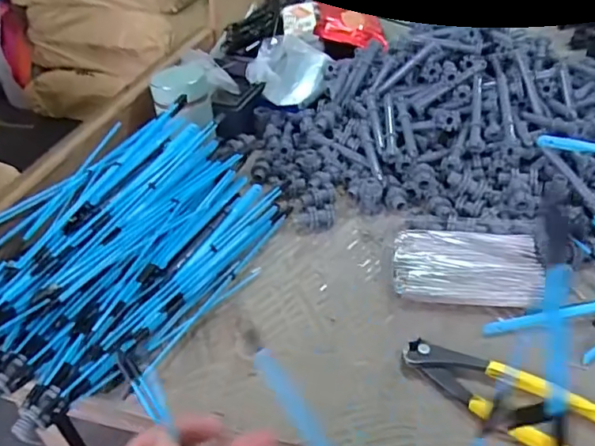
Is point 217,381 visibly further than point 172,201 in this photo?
No

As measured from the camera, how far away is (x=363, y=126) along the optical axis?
62.6 cm

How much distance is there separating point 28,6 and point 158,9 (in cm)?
55.7

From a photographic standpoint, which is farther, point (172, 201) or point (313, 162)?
point (313, 162)

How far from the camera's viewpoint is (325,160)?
61.6 centimetres

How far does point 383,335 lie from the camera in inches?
17.57

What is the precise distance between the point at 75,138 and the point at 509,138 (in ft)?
1.48

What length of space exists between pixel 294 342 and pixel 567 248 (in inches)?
10.53

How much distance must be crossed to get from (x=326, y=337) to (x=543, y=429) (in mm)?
174

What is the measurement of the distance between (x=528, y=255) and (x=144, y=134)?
378 millimetres

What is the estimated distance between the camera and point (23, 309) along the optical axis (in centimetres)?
40.1

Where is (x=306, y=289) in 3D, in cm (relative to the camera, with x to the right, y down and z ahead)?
(0.8, 6.2, 49.8)

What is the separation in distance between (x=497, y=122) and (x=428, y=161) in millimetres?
88

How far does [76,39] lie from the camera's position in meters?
2.03

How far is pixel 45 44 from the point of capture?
2.10 m

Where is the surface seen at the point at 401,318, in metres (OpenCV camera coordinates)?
(0.089, 0.082, 0.459)

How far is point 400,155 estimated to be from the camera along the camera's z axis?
1.946ft

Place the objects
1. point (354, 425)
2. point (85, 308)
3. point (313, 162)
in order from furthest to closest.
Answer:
point (313, 162)
point (85, 308)
point (354, 425)

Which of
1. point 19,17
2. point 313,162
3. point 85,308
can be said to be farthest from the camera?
point 19,17

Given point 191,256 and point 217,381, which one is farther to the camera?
point 191,256

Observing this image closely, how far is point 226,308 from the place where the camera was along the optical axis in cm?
48.3

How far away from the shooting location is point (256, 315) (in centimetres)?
47.6

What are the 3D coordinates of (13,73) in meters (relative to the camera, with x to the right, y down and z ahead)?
(-1.152, -0.609, 2.186)
